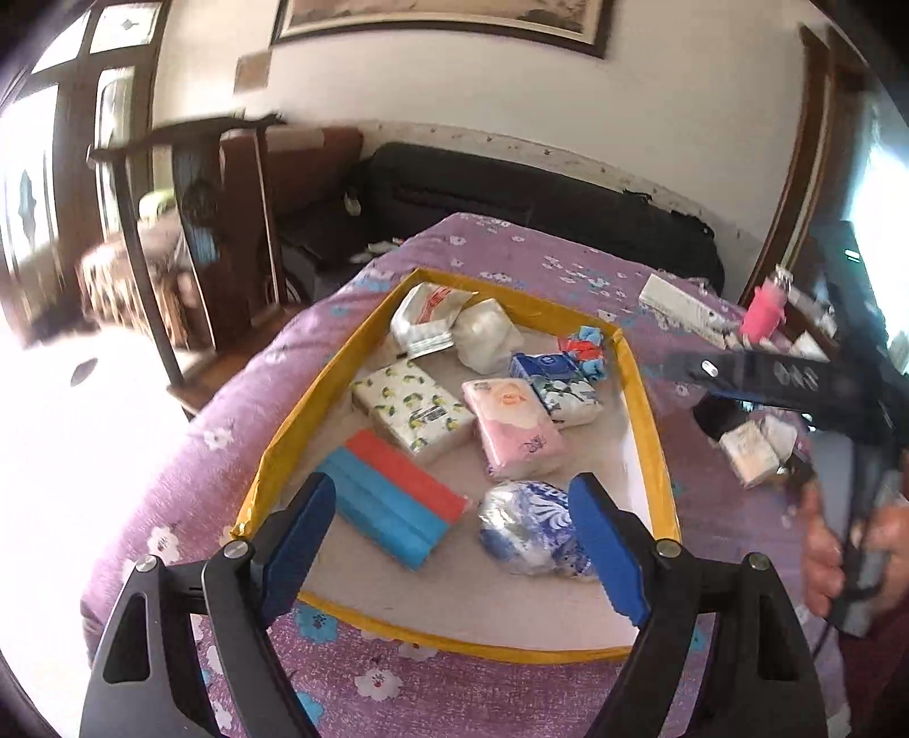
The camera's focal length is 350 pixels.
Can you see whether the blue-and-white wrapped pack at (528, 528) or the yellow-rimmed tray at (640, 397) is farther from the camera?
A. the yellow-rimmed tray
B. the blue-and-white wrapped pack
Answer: A. the yellow-rimmed tray
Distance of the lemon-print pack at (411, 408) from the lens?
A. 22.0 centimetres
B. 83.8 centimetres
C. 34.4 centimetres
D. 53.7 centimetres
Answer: A. 22.0 centimetres
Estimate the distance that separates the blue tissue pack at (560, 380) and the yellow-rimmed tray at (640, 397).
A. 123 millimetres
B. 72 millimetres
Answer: B. 72 millimetres
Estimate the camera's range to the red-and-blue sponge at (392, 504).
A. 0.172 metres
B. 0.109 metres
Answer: A. 0.172 metres
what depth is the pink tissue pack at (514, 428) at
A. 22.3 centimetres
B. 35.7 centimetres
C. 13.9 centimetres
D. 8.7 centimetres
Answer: A. 22.3 centimetres
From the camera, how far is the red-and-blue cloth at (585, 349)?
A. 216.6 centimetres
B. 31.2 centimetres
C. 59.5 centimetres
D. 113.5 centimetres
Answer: B. 31.2 centimetres
